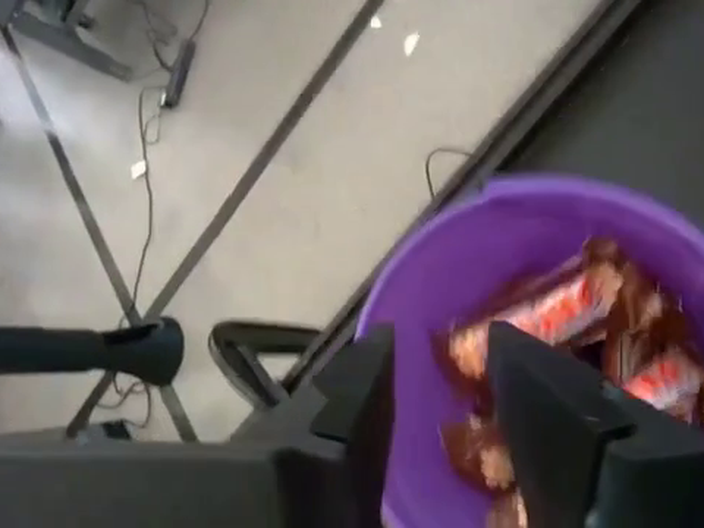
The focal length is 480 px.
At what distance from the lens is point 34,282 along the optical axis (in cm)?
256.6

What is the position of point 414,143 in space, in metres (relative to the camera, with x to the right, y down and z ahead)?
(0.180, -0.345, 1.351)

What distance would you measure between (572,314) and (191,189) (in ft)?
6.25

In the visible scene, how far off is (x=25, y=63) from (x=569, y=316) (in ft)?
12.32

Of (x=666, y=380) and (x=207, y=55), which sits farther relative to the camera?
(x=207, y=55)

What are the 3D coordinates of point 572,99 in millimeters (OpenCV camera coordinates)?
(129, -97, 267)

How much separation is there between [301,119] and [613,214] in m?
1.57

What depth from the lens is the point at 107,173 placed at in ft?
7.60

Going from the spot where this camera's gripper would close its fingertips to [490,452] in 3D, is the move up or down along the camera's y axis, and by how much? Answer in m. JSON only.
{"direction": "down", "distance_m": 0.058}

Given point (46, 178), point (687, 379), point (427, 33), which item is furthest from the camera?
point (46, 178)

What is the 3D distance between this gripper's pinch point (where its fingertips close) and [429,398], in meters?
0.10

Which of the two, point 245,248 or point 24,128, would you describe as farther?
point 24,128

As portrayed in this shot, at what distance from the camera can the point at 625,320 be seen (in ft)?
0.60

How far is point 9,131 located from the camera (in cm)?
305.9

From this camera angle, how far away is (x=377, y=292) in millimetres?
193

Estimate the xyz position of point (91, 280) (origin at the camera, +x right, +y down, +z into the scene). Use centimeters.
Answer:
(-116.0, 7.7, 224.1)

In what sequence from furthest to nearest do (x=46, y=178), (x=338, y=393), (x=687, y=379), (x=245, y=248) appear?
(x=46, y=178), (x=245, y=248), (x=687, y=379), (x=338, y=393)

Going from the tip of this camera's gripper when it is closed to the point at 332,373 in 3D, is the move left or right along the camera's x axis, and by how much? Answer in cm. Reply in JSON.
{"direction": "left", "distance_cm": 2.4}

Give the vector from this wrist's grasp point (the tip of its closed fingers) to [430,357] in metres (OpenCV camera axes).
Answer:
(0.014, 0.021, 0.101)

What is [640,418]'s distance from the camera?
0.06m

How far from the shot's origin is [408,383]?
0.647 feet

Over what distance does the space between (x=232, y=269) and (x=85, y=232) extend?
1.05 metres

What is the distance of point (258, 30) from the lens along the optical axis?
1848 millimetres

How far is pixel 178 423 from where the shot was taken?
5.724ft

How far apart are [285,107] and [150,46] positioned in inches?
40.04

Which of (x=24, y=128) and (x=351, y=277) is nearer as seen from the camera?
(x=351, y=277)

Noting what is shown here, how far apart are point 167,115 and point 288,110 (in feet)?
2.33
